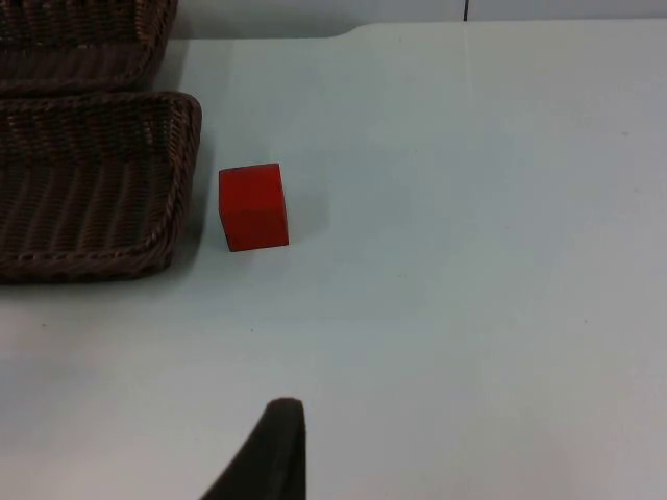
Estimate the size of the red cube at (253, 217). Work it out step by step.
Actual size ≈ 6.5 cm
Edges: (247, 167), (257, 248)
Size in the image = √((257 − 247)² + (248 − 167)²) = 82 px
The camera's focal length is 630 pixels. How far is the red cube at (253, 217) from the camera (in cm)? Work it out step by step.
Distance from the camera = focal length × actual size ÷ size in the image = 630 × 6.5 ÷ 82 = 49.9 cm
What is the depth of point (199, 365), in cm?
45.2
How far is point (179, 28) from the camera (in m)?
0.752
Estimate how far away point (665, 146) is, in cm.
56.9
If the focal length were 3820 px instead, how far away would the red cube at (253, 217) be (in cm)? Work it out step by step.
Distance from the camera = focal length × actual size ÷ size in the image = 3820 × 6.5 ÷ 82 = 302.8 cm
